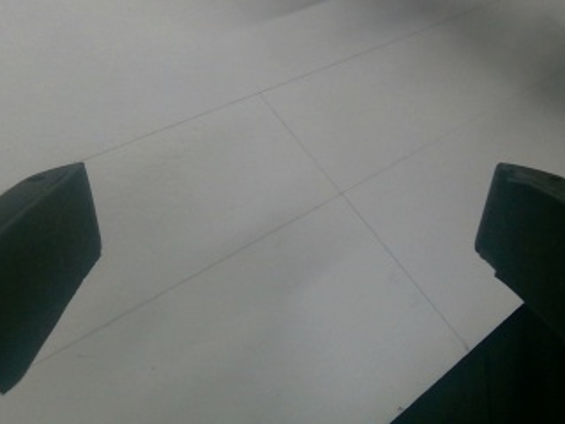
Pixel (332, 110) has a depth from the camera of 10.6 inches.
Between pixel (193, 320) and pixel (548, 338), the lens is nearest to pixel (193, 320).
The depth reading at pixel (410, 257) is 8.8 inches.
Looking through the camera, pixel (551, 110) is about 12.1 inches away.
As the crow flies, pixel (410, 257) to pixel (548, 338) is 3.3 inches.
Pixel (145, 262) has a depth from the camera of 7.6 inches.
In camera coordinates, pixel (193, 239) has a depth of 8.1 inches.
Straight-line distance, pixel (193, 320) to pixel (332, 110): 6.6 inches.
